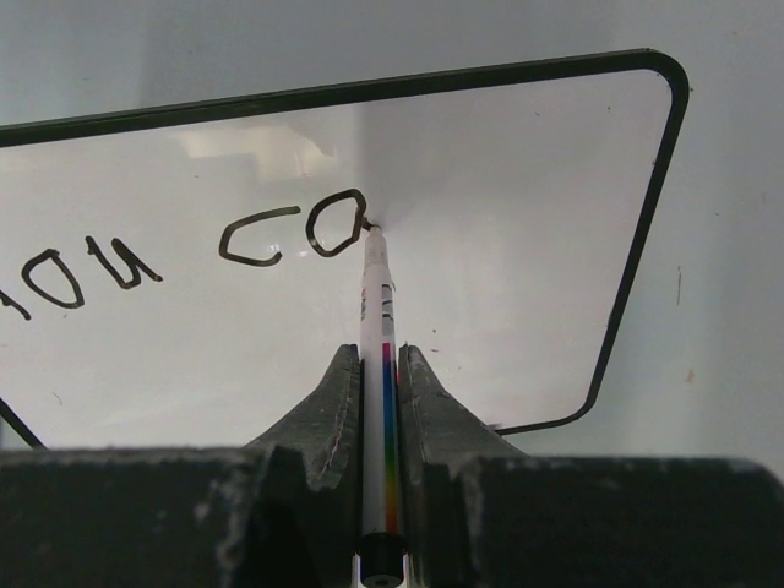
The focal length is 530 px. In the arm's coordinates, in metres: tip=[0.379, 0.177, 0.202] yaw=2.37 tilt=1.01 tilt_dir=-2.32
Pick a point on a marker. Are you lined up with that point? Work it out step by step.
Marker: pixel (376, 308)
Going straight down, the gripper lands at: (391, 359)
Error right in the image ≈ -0.002 m
Error up in the image ≈ 0.013 m
Image right, in the arm's axes = (cos(yaw), sin(yaw)) = (cos(2.37), sin(2.37)) = (-0.717, 0.697)
Image up, in the arm's axes = (-sin(yaw), cos(yaw)) = (-0.697, -0.717)
Move = error right · image right + error up · image up = -0.002 · (-0.717, 0.697) + 0.013 · (-0.697, -0.717) = (-0.008, -0.011) m
New position = tip + move = (0.379, 0.177) + (-0.008, -0.011) = (0.371, 0.166) m
Distance to move = √((-0.008)² + (-0.011)²) = 0.014 m
Lined up (within 0.02 m)? 0.014 < 0.02, so yes
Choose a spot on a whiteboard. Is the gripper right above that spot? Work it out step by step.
Whiteboard: pixel (511, 282)
Going straight down, the gripper lands at: (391, 359)
Error right in the image ≈ 0.052 m
Error up in the image ≈ 0.033 m
Image right, in the arm's axes = (cos(yaw), sin(yaw)) = (cos(2.37), sin(2.37)) = (-0.717, 0.697)
Image up, in the arm's axes = (-sin(yaw), cos(yaw)) = (-0.697, -0.717)
Move = error right · image right + error up · image up = 0.052 · (-0.717, 0.697) + 0.033 · (-0.697, -0.717) = (-0.060, 0.013) m
New position = tip + move = (0.379, 0.177) + (-0.060, 0.013) = (0.319, 0.190) m
Distance to move = √((-0.060)² + 0.013²) = 0.061 m
Lined up (within 0.02 m)? 0.061 ≥ 0.02, so no
